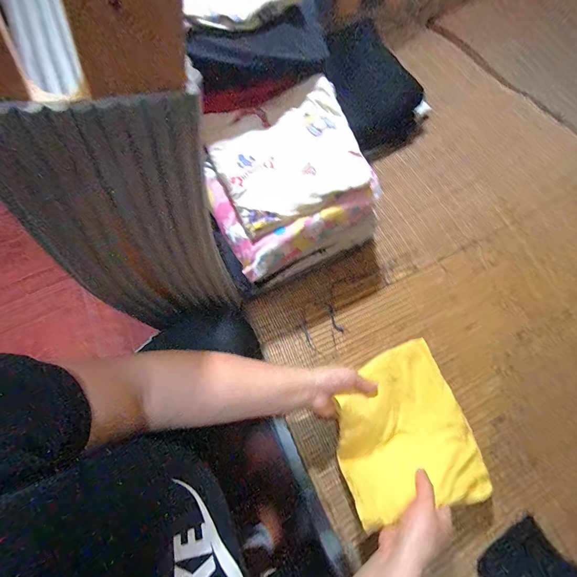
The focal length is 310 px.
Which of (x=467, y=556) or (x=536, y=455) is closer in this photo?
(x=467, y=556)

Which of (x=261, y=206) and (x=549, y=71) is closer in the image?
(x=261, y=206)

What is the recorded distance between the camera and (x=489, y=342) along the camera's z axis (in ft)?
1.747

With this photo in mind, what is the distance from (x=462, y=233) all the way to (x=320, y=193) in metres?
0.334

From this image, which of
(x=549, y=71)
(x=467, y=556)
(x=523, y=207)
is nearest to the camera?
(x=467, y=556)

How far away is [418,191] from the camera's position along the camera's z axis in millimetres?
633

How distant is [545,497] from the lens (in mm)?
453

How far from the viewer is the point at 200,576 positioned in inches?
9.01

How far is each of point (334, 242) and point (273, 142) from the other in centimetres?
18.0

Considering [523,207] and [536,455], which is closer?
[536,455]

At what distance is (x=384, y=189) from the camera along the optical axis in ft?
2.061

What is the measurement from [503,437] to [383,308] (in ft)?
0.888

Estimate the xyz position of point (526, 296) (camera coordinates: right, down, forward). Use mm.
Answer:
(423, 14, 549)

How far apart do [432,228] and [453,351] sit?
0.786 feet

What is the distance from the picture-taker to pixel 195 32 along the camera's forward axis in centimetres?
37.2

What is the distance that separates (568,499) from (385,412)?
0.294m

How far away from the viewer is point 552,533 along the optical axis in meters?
0.428

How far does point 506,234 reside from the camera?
588mm

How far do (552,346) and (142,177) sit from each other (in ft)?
2.138

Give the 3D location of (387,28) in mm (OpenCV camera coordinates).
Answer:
(246, -643, 763)

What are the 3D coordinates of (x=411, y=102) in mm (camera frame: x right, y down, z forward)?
(245, -371, 614)

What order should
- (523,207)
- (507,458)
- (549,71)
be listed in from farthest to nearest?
(549,71), (523,207), (507,458)

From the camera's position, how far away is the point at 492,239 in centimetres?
59.0
